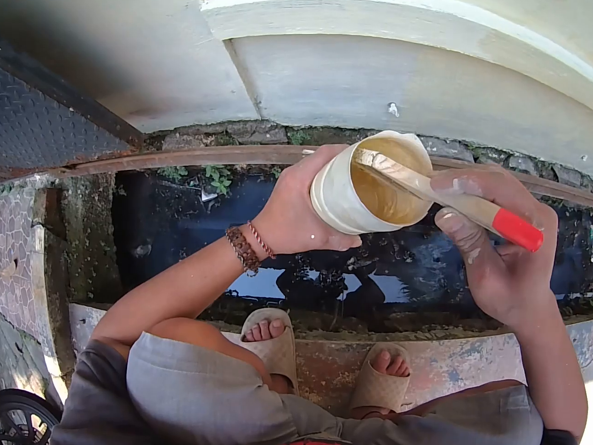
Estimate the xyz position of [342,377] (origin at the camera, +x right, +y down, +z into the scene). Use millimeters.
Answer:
(100, 322, 524)

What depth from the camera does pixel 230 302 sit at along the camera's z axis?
2.608 feet

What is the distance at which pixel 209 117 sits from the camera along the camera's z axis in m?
0.66

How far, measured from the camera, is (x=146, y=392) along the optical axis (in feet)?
0.52

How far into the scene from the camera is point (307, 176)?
10.79 inches

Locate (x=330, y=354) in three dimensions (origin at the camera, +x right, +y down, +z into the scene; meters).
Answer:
(0.071, 0.270, 0.536)

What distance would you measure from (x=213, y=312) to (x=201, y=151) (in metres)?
0.46

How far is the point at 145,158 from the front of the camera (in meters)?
0.58

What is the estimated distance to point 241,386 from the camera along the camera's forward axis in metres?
0.20

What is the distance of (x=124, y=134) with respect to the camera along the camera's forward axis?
420 mm

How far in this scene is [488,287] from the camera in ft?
0.45

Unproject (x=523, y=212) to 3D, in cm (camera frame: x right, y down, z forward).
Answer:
(12.2, -0.8, 11.5)

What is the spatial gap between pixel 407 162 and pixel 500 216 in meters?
0.14

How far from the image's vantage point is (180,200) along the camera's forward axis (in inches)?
37.11

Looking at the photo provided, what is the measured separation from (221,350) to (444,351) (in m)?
0.52
